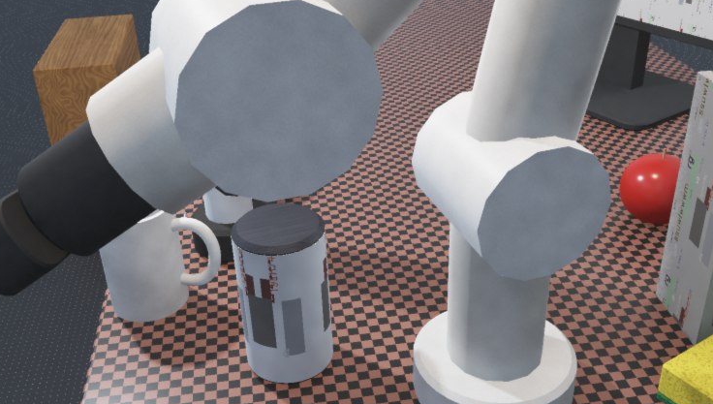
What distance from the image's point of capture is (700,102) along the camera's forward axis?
1.817 ft

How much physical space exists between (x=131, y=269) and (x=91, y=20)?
1689mm

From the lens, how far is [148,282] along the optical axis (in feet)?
2.05

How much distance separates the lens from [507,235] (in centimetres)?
43.8

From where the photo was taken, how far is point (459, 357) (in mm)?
526

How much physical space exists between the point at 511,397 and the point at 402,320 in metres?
0.15

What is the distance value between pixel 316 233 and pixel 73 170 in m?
0.21

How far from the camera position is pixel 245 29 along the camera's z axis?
292 mm

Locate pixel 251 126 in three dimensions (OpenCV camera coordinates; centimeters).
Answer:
(-4.3, -3.1, 31.1)

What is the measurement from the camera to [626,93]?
1013mm

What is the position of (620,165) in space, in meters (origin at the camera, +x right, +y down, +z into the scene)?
(0.294, -0.041, 0.859)

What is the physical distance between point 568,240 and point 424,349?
146 mm

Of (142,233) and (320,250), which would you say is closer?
(320,250)

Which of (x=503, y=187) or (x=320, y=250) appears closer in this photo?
(x=503, y=187)

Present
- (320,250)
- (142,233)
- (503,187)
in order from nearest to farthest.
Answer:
(503,187) < (320,250) < (142,233)

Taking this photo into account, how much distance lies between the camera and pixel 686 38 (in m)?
0.92

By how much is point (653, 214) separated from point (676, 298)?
127mm

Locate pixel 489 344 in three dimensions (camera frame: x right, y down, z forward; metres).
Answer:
(0.087, 0.093, 0.504)

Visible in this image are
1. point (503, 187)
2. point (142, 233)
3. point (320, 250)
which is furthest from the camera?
point (142, 233)

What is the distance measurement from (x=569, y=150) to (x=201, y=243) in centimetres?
39.5

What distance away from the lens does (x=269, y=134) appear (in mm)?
315

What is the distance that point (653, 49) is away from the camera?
118.8cm
